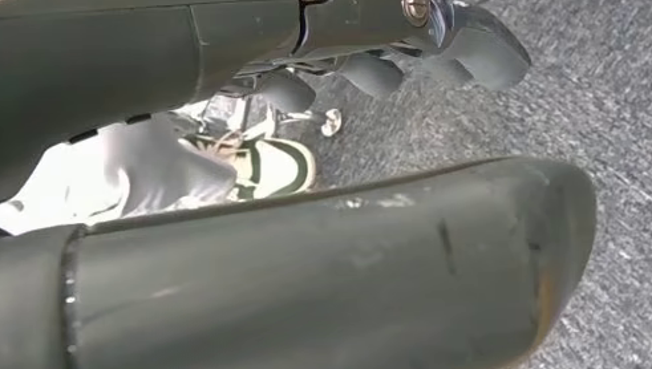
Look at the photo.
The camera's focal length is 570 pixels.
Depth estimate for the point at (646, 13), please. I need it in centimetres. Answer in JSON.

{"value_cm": 56.4}

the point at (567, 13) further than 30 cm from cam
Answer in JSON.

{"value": true}

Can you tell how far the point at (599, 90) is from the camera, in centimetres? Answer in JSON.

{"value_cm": 58.1}

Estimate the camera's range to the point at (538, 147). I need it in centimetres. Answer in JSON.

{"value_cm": 61.7}

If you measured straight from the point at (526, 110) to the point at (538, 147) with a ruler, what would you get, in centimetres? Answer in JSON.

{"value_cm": 4.9}

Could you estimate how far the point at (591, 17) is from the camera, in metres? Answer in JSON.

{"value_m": 0.607}

